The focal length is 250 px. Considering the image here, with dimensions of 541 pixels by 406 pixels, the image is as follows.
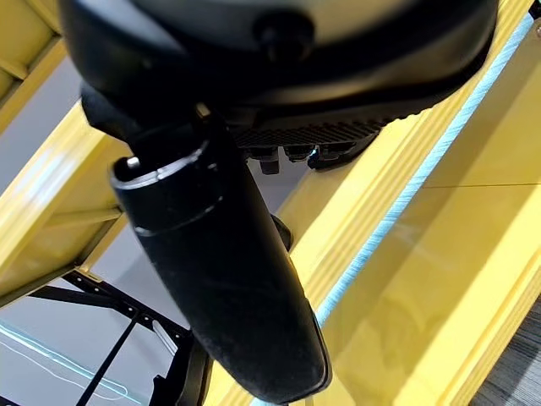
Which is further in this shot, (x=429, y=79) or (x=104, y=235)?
(x=104, y=235)

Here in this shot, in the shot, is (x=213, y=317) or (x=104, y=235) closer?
(x=213, y=317)

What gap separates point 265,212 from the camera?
78 mm

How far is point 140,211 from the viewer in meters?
0.065

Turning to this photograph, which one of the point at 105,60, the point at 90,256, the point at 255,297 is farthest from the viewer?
the point at 90,256

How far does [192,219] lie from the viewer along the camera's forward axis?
0.065 meters

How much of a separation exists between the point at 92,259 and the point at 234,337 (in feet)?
2.654

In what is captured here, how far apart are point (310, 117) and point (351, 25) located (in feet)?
0.069

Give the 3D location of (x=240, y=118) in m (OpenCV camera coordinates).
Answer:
(-0.007, -0.024, 0.067)

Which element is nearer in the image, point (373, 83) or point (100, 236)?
point (373, 83)

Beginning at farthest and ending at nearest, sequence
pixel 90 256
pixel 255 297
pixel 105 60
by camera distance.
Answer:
pixel 90 256 → pixel 255 297 → pixel 105 60

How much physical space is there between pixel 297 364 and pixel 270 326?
0.020 meters

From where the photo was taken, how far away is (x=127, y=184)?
6.4 centimetres

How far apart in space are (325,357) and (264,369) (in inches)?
0.97

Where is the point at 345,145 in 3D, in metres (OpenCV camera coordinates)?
(0.034, -0.029, 0.113)

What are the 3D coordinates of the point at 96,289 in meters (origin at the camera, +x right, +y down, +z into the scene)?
(-0.490, 0.227, 0.733)

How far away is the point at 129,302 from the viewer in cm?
77.9

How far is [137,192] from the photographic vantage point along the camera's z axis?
2.50 inches

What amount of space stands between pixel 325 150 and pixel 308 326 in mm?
74

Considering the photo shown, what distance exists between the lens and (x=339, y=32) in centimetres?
5.1

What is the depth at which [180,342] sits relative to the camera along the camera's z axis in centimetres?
68.1

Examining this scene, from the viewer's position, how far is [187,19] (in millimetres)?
48

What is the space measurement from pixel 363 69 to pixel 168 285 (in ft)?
0.252
